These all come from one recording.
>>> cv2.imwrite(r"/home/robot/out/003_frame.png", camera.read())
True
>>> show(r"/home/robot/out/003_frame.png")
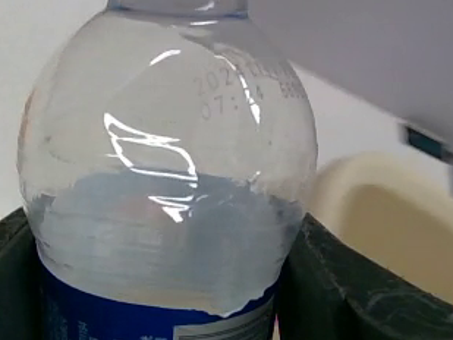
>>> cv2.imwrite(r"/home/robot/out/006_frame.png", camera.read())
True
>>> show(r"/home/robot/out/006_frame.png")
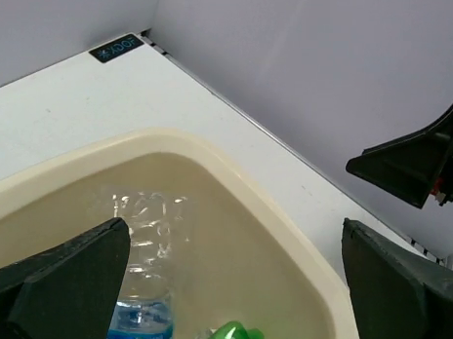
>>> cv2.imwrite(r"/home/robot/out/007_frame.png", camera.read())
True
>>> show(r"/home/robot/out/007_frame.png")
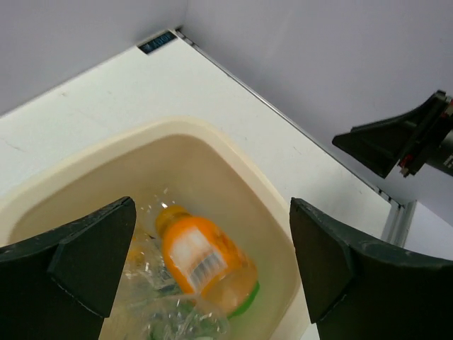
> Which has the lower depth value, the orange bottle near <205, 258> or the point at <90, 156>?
That would be the point at <90, 156>.
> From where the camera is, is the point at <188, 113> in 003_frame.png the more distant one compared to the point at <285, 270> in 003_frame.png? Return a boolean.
False
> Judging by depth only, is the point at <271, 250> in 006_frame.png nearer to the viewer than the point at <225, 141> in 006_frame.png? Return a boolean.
True
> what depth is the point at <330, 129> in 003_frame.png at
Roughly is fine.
Looks like 72 centimeters.
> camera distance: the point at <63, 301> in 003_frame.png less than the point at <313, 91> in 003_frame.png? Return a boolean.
True
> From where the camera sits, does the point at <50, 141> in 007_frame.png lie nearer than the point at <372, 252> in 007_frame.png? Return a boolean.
False
